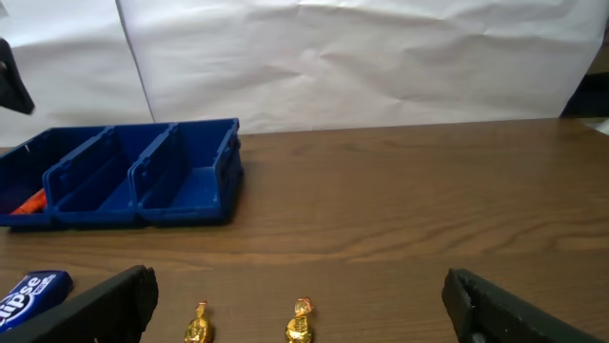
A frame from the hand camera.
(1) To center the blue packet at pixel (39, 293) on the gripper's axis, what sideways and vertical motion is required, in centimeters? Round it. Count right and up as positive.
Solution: [-24, -15]
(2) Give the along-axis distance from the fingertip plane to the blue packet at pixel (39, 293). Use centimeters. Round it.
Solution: 12
